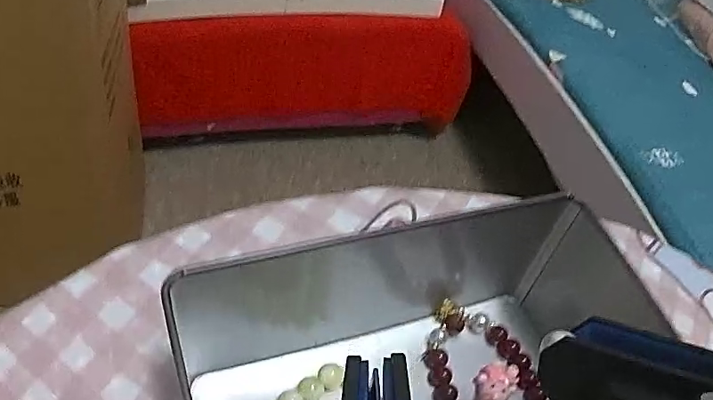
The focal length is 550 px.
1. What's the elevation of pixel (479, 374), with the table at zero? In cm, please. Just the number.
0.0
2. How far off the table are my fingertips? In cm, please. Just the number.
7.1
